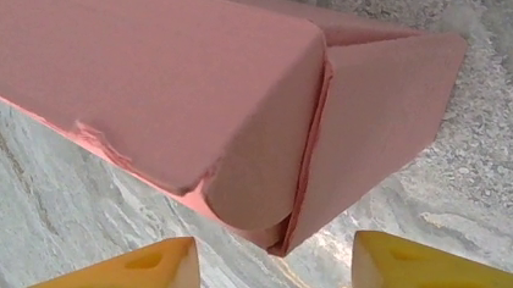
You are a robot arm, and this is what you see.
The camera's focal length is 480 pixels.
The pink box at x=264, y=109: nearer than 5.9 cm to the end effector's fingertips? Answer yes or no. -> Yes
